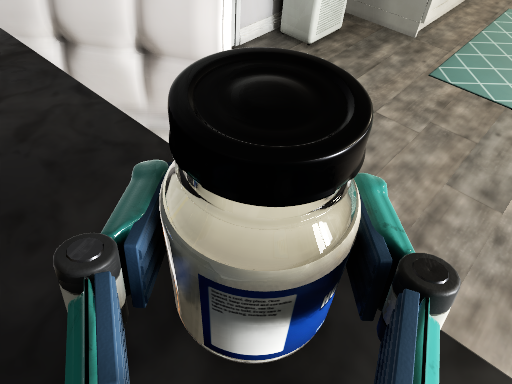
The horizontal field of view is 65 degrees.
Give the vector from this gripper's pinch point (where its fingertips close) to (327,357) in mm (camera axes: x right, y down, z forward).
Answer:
(31, 65, 43)

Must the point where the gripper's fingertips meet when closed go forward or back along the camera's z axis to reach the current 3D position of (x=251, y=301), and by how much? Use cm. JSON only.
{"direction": "back", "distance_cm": 2.8}

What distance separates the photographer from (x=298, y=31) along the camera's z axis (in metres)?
2.009

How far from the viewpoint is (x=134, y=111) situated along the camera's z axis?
28.26 inches

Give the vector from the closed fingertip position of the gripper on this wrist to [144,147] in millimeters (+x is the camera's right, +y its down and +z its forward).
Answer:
(-75, -38, 135)

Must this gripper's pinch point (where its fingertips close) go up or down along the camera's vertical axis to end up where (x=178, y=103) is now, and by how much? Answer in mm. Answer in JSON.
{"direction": "up", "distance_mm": 28}

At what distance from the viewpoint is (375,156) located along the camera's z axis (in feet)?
4.749

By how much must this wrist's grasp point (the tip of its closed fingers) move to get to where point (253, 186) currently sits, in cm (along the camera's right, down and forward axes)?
(-0.1, -0.9, -5.1)

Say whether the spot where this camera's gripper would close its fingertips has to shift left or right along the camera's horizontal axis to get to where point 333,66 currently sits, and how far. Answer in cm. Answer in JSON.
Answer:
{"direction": "right", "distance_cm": 2.0}

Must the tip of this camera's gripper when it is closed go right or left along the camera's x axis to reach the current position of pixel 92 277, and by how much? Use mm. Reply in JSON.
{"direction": "left", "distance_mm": 39}

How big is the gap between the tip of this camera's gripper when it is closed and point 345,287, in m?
0.091

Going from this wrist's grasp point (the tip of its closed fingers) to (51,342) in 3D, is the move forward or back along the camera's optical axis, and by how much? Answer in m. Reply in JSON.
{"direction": "forward", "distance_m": 0.040}

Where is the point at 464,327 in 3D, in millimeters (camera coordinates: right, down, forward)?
(516, 335, 1003)

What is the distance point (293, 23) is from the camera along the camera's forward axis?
2.005 meters

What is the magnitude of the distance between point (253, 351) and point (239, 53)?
0.300ft

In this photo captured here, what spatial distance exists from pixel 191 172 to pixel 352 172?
0.037 metres

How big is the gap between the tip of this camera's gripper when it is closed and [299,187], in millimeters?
52

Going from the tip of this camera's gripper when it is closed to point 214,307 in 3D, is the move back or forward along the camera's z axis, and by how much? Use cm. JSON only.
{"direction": "back", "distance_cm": 2.1}

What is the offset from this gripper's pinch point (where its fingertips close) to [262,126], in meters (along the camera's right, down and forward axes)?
(0.001, -0.022, -0.046)

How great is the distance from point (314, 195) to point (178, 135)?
0.033 metres
